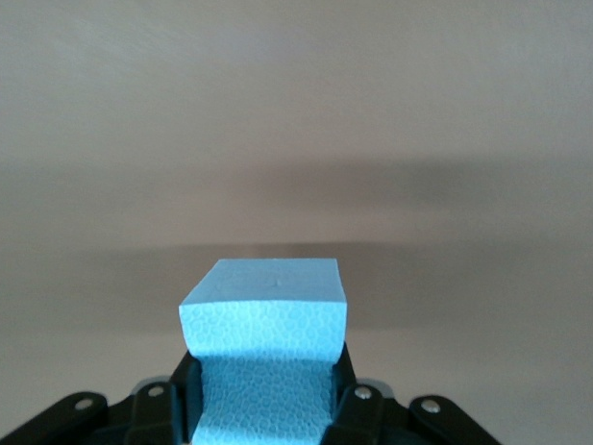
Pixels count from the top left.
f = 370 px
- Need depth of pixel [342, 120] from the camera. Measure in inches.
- ~8.8 in
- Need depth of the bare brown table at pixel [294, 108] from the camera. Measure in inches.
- ~8.7 in
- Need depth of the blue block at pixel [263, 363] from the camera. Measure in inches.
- ~5.3 in
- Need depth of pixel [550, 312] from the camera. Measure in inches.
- ~10.4 in
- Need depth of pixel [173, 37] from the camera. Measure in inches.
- ~8.2 in
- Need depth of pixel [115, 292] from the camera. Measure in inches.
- ~9.9 in
